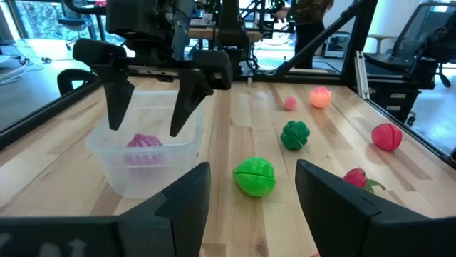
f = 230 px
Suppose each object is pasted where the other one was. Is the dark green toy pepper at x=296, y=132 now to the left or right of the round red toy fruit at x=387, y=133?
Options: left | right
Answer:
right
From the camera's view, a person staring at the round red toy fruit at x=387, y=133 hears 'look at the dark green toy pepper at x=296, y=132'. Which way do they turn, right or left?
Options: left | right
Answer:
left
